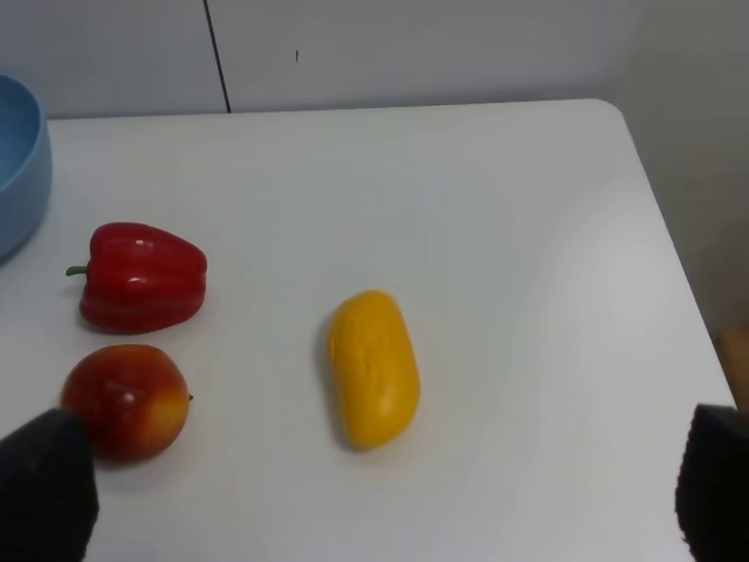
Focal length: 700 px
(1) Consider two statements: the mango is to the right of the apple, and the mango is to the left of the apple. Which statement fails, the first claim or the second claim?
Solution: the second claim
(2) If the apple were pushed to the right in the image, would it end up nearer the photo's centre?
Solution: yes
